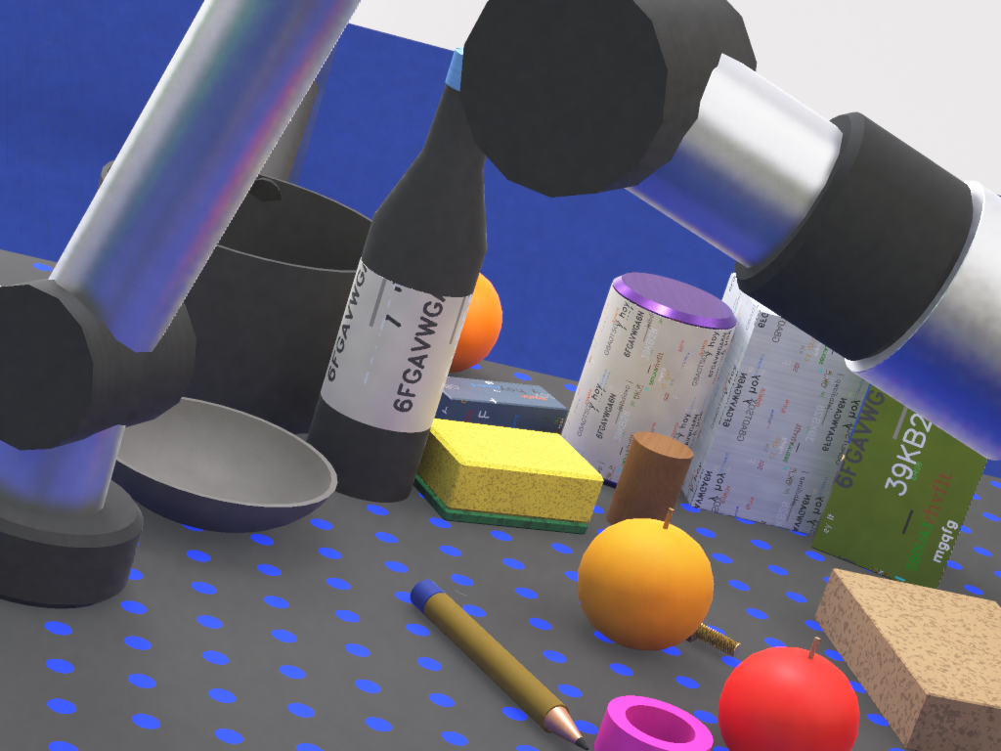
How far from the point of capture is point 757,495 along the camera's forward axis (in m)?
1.398

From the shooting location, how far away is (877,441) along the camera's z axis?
136.8cm

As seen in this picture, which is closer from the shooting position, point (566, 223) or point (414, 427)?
point (414, 427)

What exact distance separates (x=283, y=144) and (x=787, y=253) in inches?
29.32

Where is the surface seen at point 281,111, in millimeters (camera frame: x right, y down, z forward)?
(-87, -104, 968)

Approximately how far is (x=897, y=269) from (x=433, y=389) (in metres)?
0.516

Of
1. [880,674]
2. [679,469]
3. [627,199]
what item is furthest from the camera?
[627,199]

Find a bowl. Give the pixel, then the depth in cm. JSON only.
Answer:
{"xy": [221, 468], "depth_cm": 121.7}

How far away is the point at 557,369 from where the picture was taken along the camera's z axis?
3.737 meters

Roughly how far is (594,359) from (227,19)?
1.576 ft

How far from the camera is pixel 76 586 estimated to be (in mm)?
1028

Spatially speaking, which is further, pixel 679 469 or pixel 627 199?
pixel 627 199

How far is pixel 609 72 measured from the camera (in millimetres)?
729

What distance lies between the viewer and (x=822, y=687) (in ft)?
3.486

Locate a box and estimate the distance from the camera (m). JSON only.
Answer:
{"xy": [500, 405], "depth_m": 1.404}

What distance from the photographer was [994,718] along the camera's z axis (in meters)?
1.167

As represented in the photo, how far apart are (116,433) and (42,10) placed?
13.407 ft

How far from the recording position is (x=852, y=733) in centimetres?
107.1

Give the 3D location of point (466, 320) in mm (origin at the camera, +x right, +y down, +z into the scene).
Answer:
(-20, -33, 1450)
